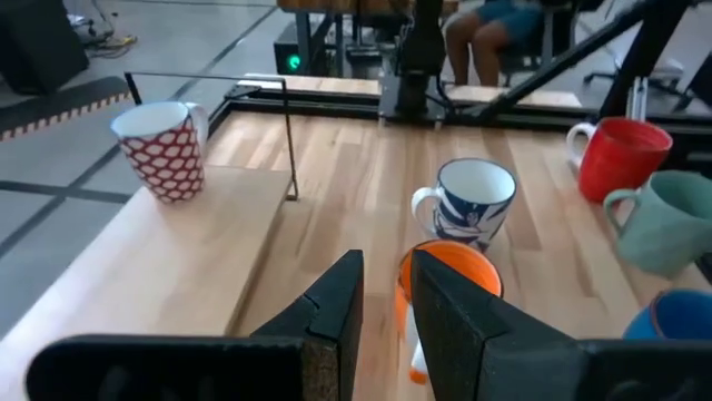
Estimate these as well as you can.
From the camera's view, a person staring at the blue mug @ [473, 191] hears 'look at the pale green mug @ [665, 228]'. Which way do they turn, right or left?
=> right
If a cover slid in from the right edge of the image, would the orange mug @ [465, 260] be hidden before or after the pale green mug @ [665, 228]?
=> after
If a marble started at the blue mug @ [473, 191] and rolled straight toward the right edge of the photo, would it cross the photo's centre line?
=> no
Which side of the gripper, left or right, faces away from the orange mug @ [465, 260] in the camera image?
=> left
